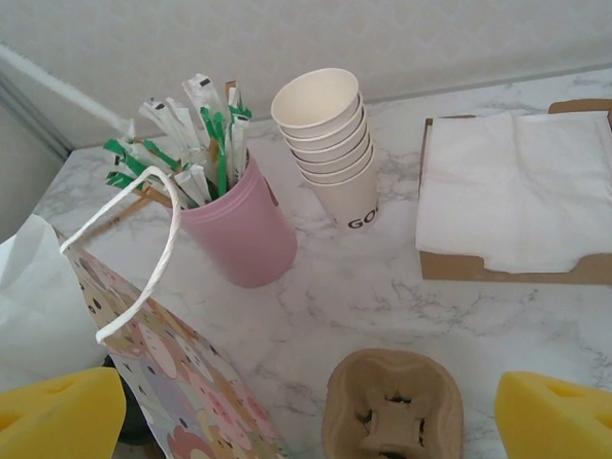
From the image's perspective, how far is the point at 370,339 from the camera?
431 mm

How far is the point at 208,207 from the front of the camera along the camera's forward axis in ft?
1.30

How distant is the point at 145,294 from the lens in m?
0.17

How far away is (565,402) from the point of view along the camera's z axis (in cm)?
7.3

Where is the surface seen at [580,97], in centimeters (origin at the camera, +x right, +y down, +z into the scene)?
(36.9, -17.8, 54.3)

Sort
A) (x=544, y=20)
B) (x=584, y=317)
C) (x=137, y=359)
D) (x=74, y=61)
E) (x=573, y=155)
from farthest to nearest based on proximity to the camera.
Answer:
(x=74, y=61), (x=544, y=20), (x=573, y=155), (x=584, y=317), (x=137, y=359)

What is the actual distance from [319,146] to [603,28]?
46.2 centimetres

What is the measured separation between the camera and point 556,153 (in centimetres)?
45.0

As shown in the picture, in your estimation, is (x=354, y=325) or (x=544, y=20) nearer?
(x=354, y=325)

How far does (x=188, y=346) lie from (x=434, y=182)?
31.0 centimetres

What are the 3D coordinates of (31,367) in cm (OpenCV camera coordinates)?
(-22.9, 11.6, 33.6)

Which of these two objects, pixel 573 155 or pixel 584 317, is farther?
pixel 573 155

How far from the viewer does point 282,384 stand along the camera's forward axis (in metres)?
0.43

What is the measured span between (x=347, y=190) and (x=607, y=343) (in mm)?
282

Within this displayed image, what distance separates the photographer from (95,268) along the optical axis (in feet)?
0.94

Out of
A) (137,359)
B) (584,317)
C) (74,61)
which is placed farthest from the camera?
(74,61)

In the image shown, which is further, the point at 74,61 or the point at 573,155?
the point at 74,61

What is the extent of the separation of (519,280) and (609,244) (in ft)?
0.28

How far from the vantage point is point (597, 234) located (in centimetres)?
38.0

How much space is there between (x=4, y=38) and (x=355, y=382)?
81.6cm

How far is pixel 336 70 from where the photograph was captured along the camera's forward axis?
410 mm

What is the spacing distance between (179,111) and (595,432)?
0.42 metres

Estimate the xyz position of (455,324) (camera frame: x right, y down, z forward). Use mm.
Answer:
(153, 98, 413)
